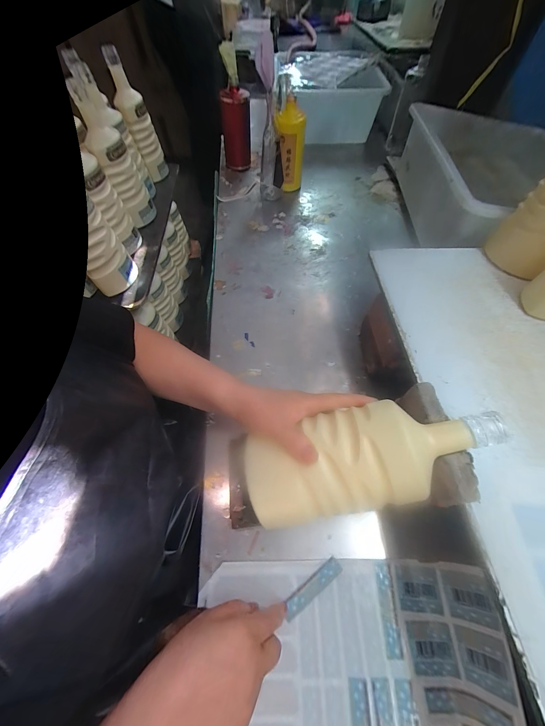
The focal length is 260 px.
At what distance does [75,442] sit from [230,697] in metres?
0.245

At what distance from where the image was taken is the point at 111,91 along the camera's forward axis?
1.876 ft

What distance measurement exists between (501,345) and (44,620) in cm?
53.6

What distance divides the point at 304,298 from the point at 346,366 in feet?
0.581

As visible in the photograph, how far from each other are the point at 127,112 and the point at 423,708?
1.089m

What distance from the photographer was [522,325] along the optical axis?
0.378 meters

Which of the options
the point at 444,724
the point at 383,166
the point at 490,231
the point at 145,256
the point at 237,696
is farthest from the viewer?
the point at 383,166

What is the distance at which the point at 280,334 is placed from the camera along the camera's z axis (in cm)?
51.2

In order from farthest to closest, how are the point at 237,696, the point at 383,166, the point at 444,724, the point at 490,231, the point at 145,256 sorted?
the point at 383,166, the point at 145,256, the point at 490,231, the point at 444,724, the point at 237,696

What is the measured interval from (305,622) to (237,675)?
0.371 ft

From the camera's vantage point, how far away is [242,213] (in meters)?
0.718

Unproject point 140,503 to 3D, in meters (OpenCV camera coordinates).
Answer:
(-0.127, 0.135, 0.250)

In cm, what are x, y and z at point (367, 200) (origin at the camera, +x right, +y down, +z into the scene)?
(27.9, -47.8, 76.0)

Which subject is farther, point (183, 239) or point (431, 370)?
point (183, 239)

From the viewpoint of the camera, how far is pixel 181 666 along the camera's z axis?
0.723 ft

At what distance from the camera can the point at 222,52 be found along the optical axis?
1.866 ft

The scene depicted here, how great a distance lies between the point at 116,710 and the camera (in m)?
0.204

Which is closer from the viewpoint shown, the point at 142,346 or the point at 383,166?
the point at 142,346

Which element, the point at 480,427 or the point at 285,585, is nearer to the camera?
the point at 480,427

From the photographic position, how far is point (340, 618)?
0.303 metres

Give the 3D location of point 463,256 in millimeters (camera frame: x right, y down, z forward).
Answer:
(335, -187, 456)

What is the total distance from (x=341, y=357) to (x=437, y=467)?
266 millimetres

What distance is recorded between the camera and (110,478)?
0.237 meters
